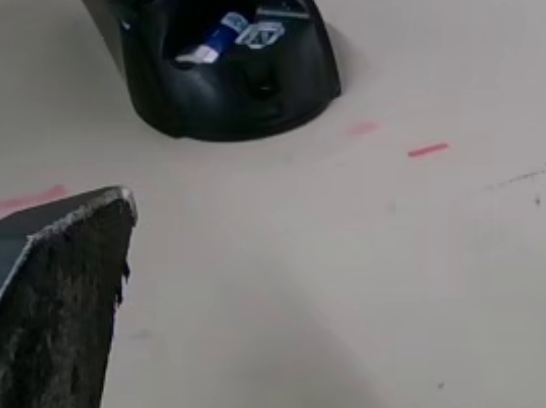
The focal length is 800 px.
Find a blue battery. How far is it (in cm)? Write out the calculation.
Location: (220, 39)
Edge pixels: (191, 63), (242, 19)
Size in the image = √((242 - 191)² + (63 - 19)²) = 67 px
Physical size ≈ 1.9 cm
Depth = focal length × physical size / size in the image = 800 × 1.9 / 67 = 22.7 cm
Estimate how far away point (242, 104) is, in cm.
21.9
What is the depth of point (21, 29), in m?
0.287
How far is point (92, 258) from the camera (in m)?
0.088
